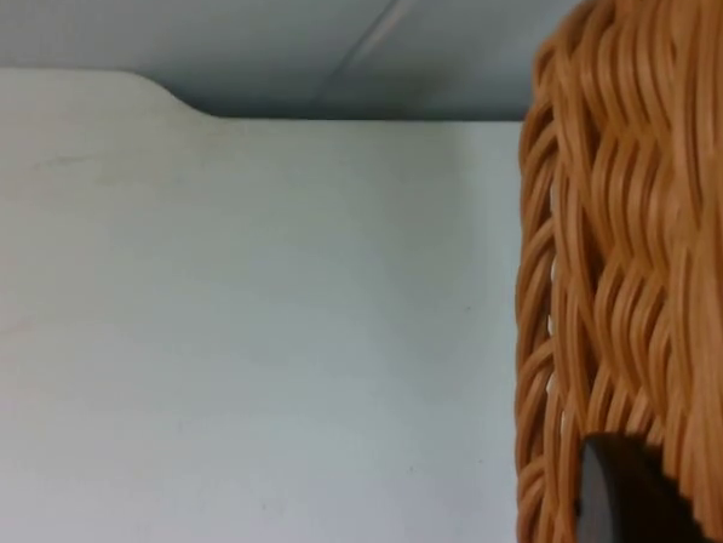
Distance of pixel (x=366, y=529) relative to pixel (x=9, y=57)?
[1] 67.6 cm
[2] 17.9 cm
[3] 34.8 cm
[3]
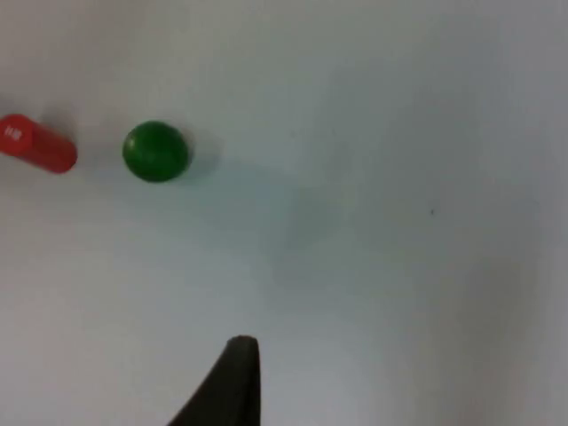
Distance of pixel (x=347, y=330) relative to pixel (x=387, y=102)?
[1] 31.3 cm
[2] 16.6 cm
[2]
